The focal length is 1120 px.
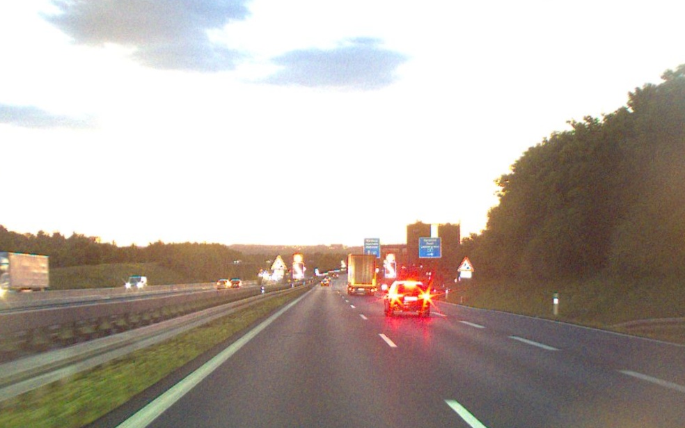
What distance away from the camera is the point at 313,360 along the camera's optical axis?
2099 centimetres

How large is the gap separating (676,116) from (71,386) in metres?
51.1

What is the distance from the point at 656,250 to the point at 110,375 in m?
37.8

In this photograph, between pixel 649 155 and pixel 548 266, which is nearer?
pixel 649 155

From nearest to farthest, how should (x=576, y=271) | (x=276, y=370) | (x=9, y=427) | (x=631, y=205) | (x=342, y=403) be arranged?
(x=9, y=427)
(x=342, y=403)
(x=276, y=370)
(x=631, y=205)
(x=576, y=271)

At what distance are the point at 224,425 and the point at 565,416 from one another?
3.93 metres

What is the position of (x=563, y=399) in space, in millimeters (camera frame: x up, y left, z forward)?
(-2307, -2890, 14585)

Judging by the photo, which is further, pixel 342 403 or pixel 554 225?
pixel 554 225

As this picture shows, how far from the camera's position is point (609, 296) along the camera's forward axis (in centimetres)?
5321

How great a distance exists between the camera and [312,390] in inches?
614

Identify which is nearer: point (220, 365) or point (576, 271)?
point (220, 365)

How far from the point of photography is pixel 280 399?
47.0 ft

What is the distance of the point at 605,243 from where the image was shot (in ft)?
213

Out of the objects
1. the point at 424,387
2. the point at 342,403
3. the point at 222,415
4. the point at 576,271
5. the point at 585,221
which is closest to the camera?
the point at 222,415

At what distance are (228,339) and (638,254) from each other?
28939mm

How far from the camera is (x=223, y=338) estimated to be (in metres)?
27.8

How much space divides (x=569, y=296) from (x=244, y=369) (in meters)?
43.4

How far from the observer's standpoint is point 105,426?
1185 cm

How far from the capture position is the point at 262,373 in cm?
1825

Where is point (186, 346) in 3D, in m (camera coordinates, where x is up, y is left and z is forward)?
(-2.73, 3.37, 24.23)

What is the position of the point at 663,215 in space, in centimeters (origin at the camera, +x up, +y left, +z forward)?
(-7, -1470, 5150)

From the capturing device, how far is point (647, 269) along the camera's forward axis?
53.5 meters

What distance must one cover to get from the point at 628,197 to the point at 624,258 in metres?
11.3
